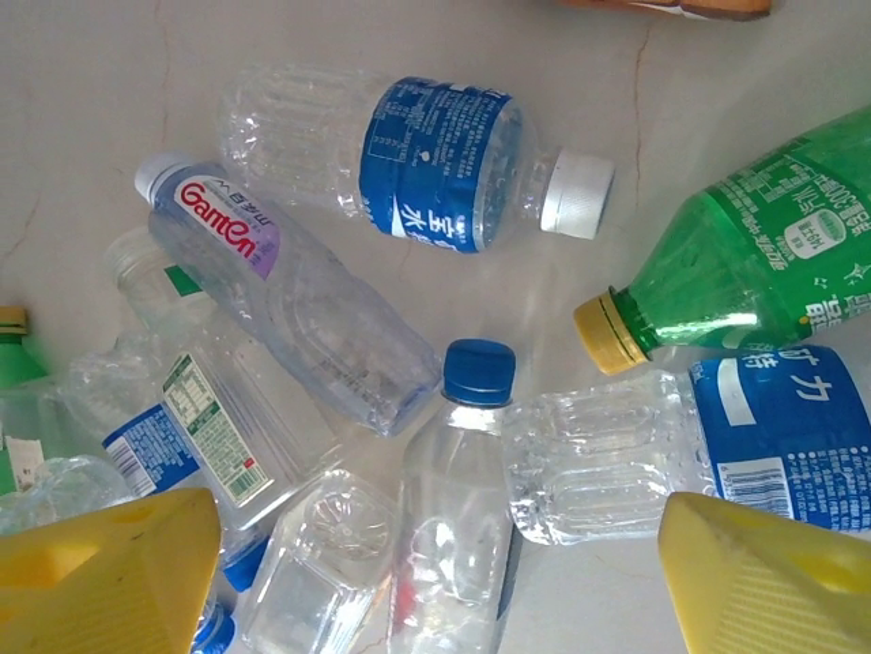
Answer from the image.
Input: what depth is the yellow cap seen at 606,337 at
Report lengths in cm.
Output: I'd say 19.7 cm.
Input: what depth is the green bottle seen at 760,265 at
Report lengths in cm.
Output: I'd say 16.3 cm.
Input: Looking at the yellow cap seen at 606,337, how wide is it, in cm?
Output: roughly 1.6 cm
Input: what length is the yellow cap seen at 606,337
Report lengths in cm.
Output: 3.0 cm or so.
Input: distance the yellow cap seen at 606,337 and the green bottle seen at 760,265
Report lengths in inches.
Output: That's roughly 2.2 in.
